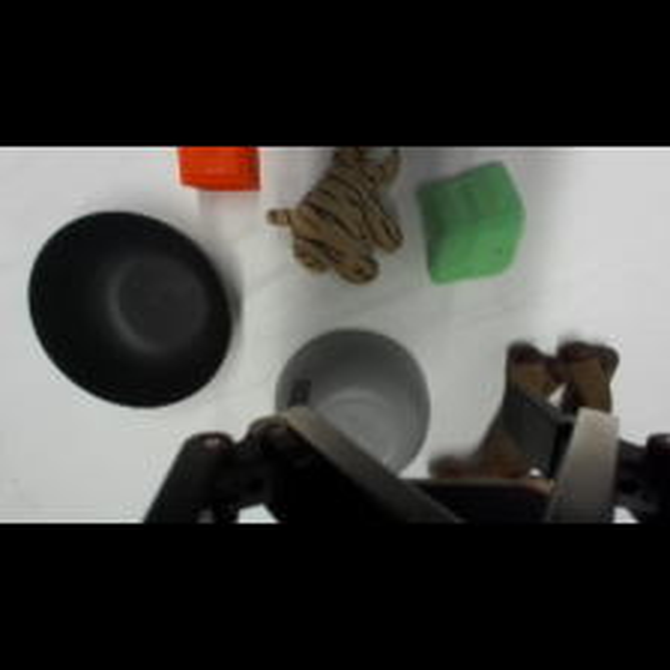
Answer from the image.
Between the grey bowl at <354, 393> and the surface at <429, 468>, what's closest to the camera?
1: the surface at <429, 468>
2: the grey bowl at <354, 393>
2

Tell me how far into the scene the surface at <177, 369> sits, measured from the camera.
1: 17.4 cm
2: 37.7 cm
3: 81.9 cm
2

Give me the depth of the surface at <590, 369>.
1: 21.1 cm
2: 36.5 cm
2

